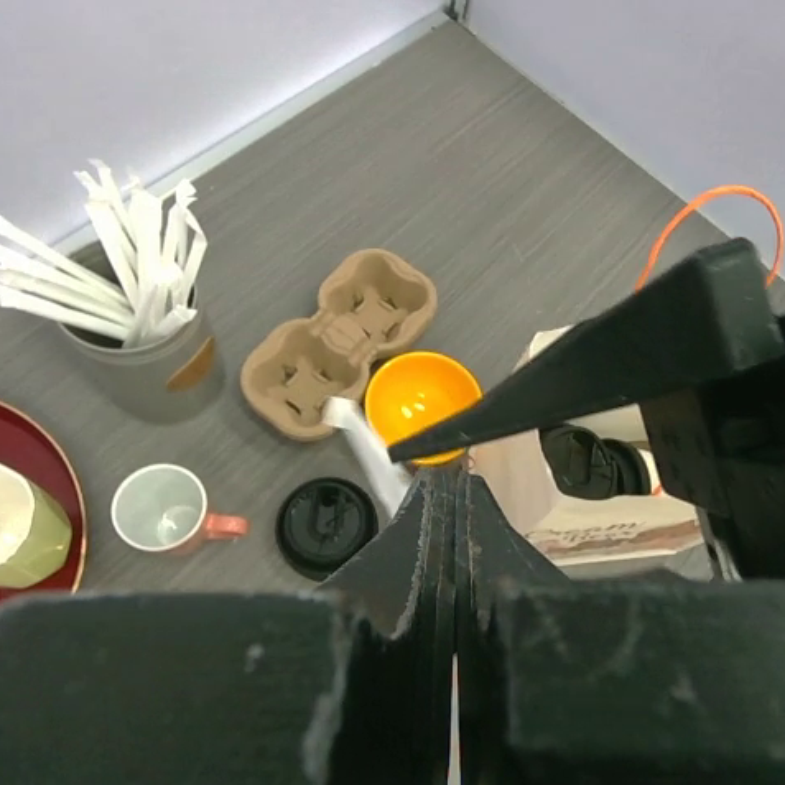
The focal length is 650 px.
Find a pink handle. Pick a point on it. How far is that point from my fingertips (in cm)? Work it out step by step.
Where the fingertips would meet: at (451, 477), depth ≈ 14.9 cm
Pink handle: at (221, 527), depth ≈ 51.9 cm
Ahead = object depth − fingertip depth = 51.9 − 14.9 = 37.0 cm
Right of the fingertips ≈ -19.4 cm
Down from the fingertips ≈ 8.6 cm
Straight-line distance = √(ahead² + right² + down²) = √(37.0² + (-19.4)² + 8.6²) = 42.7 cm
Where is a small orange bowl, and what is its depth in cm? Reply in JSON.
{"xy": [418, 387], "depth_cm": 63.7}
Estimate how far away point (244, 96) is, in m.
0.753
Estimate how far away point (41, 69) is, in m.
0.548
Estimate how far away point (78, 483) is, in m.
0.550
